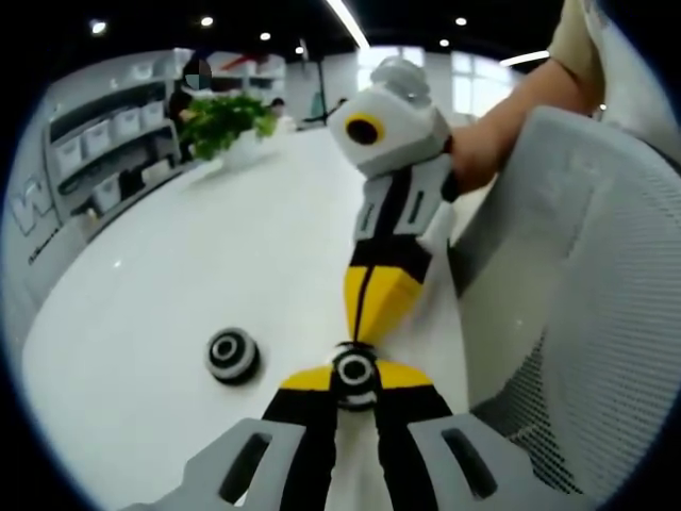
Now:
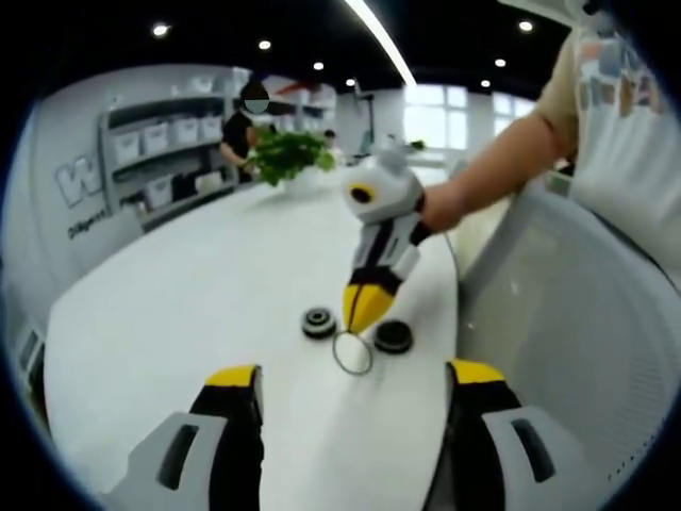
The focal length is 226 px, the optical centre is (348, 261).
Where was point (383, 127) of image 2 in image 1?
[335, 91]
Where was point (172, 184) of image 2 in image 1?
[119, 182]
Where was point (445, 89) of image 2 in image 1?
[400, 50]
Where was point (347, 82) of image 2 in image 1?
[296, 50]
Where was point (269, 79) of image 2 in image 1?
[213, 56]
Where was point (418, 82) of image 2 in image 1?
[372, 44]
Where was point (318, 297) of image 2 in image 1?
[239, 303]
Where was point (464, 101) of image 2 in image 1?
[421, 61]
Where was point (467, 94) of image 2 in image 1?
[424, 54]
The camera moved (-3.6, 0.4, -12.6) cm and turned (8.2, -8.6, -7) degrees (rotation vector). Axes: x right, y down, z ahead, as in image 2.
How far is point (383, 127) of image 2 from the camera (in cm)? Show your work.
In image 1: (335, 91)
Lens distortion: too large to triangulate
Estimated depth ≈ 448.0 cm
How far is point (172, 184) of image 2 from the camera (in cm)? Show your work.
In image 1: (119, 182)
Lens distortion: too large to triangulate
Estimated depth ≈ 165.3 cm
